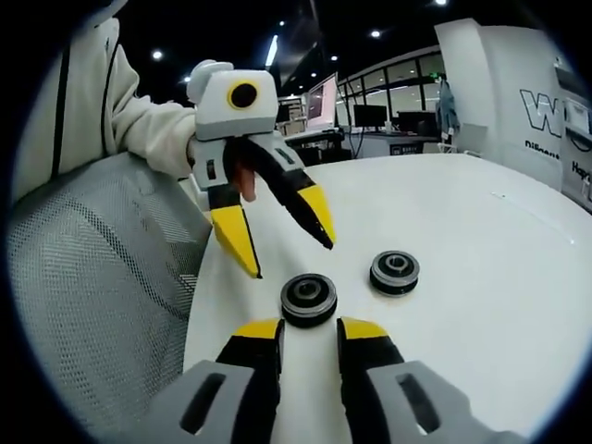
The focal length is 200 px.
width across the small metal wheel @ (309, 296) (millimeters): 39
